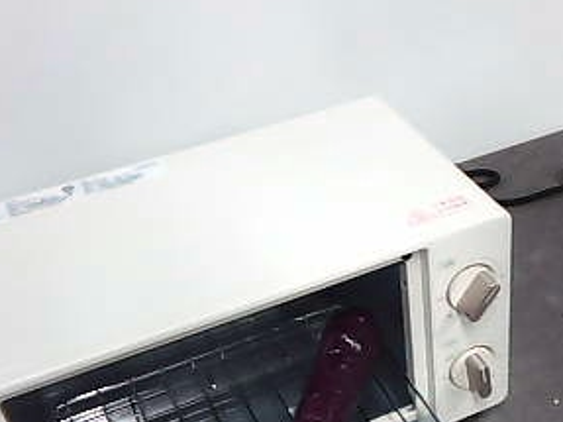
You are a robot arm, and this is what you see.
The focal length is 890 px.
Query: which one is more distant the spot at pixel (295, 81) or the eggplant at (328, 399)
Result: the spot at pixel (295, 81)
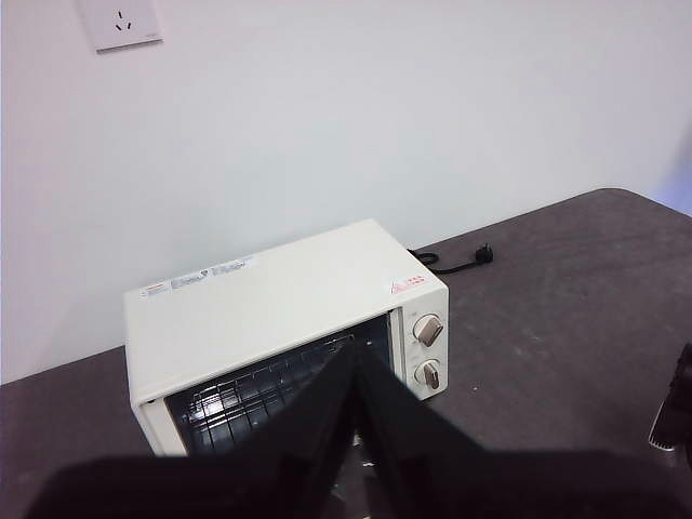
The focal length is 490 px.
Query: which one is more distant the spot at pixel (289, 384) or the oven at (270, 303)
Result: the spot at pixel (289, 384)
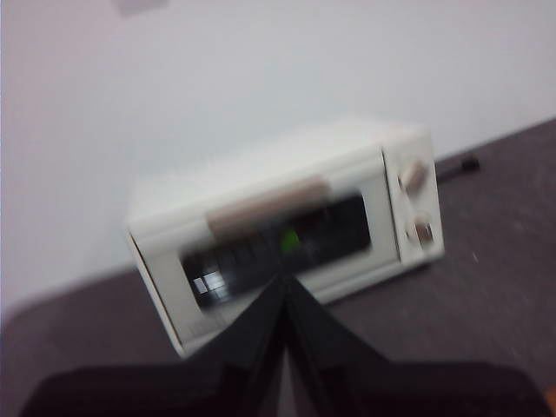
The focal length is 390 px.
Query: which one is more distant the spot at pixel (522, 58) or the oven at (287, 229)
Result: the spot at pixel (522, 58)
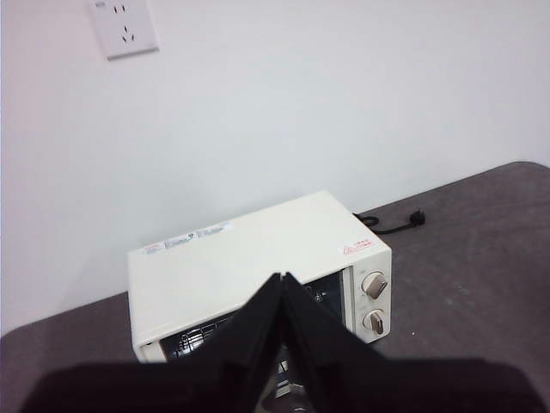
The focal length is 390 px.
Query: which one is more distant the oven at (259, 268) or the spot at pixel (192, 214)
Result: the spot at pixel (192, 214)
